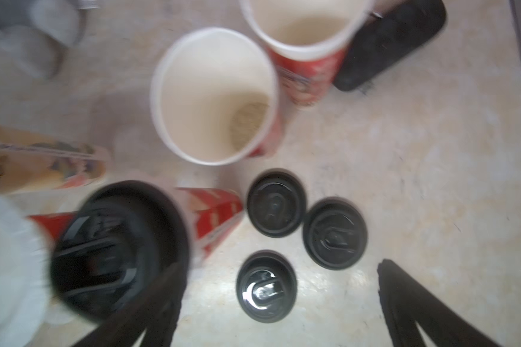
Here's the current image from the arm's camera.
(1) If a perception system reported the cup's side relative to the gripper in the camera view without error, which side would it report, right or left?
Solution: Left.
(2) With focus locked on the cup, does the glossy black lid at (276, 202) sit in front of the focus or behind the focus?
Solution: Behind the focus.
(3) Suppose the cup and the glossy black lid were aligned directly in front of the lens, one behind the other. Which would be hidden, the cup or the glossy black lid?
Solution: The glossy black lid.
